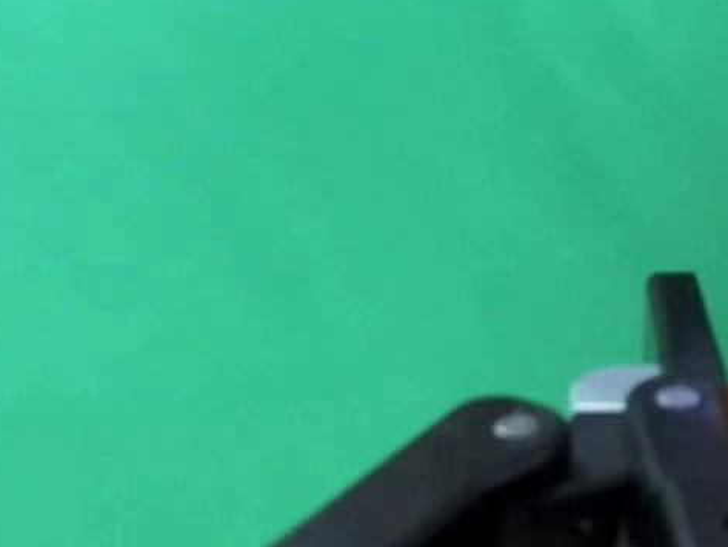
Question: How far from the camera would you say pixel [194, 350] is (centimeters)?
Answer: about 30.5 centimeters

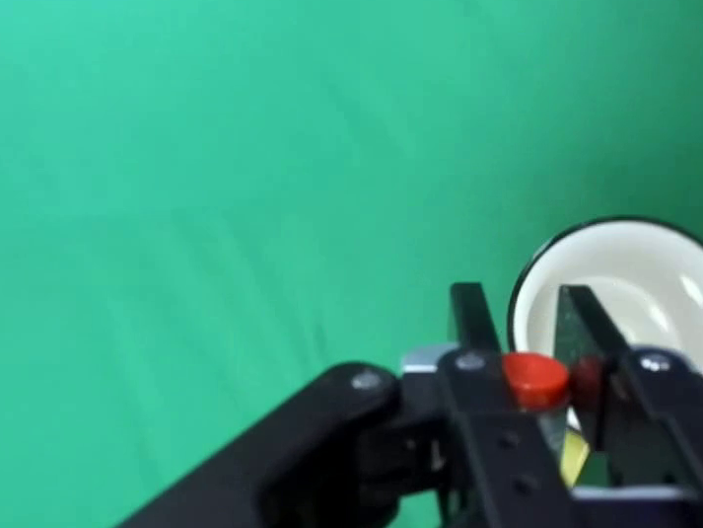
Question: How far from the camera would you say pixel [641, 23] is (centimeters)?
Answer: about 40.3 centimeters

